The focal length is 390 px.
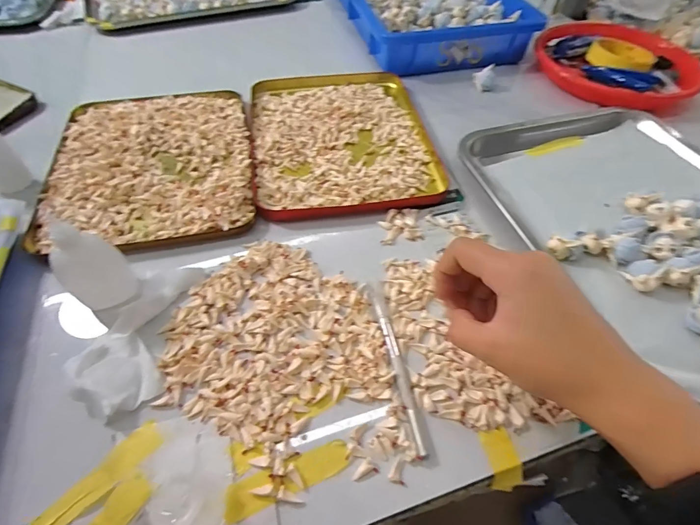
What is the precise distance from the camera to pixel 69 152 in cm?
41.3

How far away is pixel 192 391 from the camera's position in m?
0.28

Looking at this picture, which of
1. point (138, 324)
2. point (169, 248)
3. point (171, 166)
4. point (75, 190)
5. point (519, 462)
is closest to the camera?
point (519, 462)

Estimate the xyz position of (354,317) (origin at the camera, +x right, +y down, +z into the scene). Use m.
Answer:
(0.004, 0.045, 0.315)

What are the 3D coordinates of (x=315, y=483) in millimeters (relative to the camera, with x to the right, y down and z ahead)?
(-22, 140, 245)

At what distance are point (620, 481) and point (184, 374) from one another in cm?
27.5

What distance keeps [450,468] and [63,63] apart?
0.81m

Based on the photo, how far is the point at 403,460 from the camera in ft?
0.82

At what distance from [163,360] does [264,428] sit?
3.67 inches

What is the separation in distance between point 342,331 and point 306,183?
172 mm

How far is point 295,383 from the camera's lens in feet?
0.92

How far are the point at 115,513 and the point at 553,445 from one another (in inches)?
11.16

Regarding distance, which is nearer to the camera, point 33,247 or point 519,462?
point 519,462

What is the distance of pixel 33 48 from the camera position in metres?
0.61

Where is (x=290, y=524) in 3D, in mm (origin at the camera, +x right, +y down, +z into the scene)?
(-36, 158, 233)

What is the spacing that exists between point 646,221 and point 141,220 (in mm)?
480

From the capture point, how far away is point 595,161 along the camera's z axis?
0.44 meters

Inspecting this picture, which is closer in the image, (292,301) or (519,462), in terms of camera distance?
(519,462)

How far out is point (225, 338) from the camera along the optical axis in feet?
0.99

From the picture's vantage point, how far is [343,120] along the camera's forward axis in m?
0.47

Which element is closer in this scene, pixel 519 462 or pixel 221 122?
pixel 519 462

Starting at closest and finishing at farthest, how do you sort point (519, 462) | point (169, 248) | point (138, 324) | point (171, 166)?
1. point (519, 462)
2. point (138, 324)
3. point (169, 248)
4. point (171, 166)

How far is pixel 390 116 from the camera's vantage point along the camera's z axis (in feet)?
1.57
